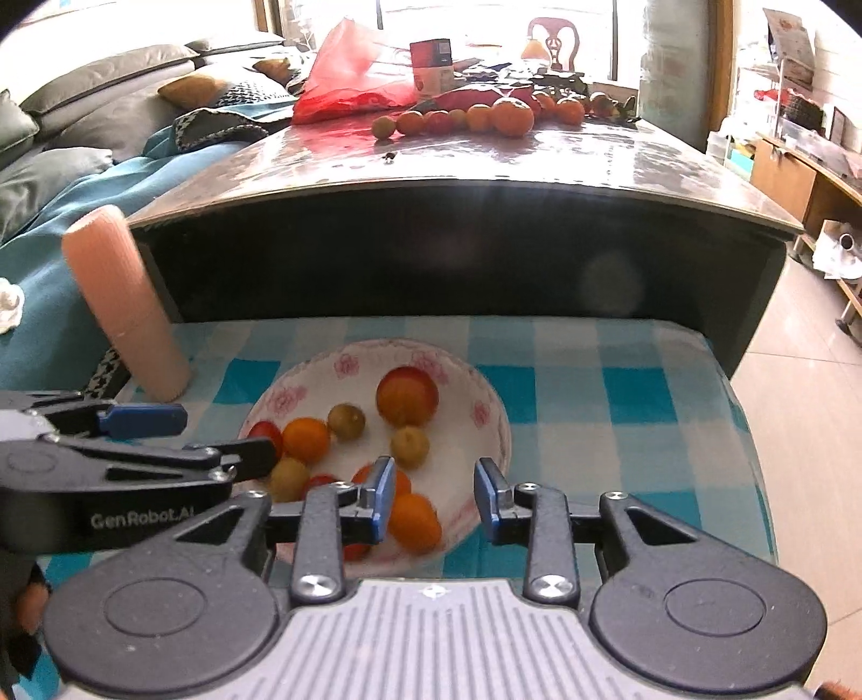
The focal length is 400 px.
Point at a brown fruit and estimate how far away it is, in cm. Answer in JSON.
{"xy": [408, 446], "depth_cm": 24.6}
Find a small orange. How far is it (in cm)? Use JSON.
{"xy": [306, 436], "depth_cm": 25.0}
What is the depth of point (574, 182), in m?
0.237
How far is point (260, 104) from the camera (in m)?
0.830
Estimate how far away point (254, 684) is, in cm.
3.5
